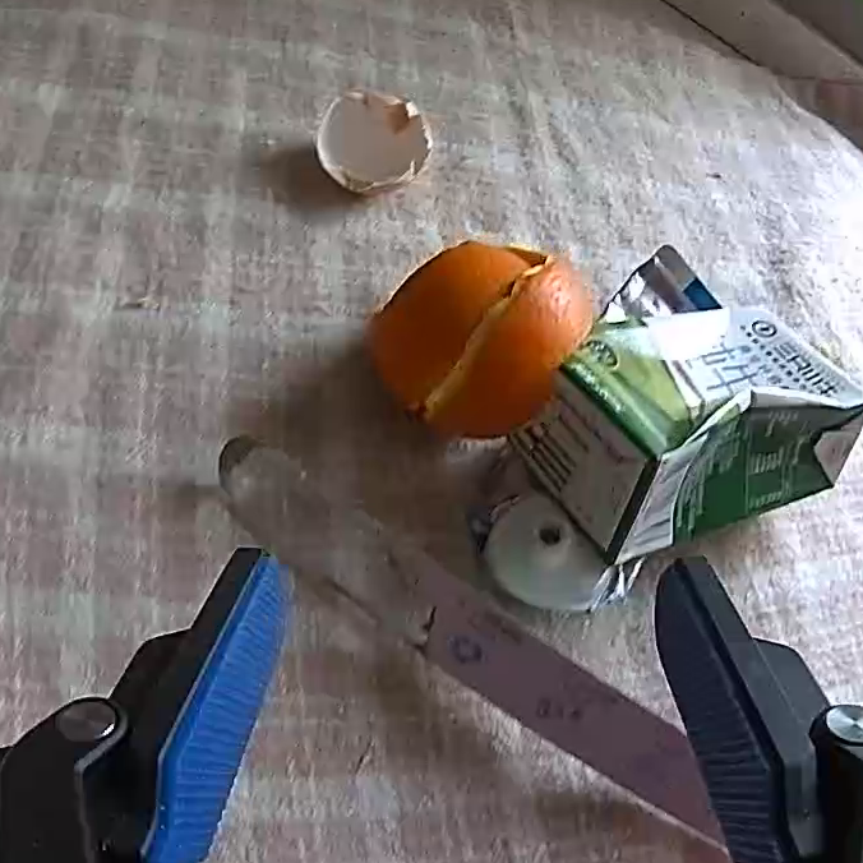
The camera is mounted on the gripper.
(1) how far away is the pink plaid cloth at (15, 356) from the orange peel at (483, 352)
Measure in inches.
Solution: 5.6 in
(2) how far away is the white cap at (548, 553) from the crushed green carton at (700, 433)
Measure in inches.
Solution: 2.1 in
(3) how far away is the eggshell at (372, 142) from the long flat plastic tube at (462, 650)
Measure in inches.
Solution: 7.2 in
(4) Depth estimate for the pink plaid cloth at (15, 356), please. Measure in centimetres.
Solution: 21.5 cm
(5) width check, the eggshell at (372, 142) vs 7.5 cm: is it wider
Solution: no
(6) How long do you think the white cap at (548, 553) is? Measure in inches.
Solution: 1.7 in
